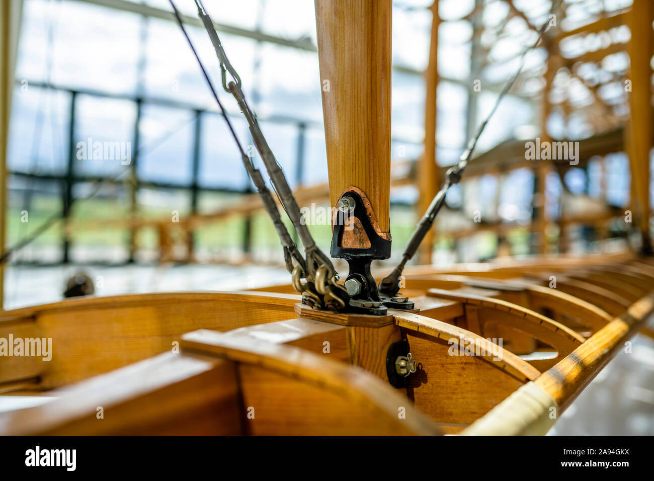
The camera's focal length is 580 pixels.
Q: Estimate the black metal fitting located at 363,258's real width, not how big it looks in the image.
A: 5.2 cm
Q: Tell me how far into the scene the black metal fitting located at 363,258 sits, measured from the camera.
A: 52.0 cm
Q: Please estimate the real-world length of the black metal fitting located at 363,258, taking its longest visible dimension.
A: 11.3 cm
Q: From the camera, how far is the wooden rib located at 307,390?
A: 39.8 cm
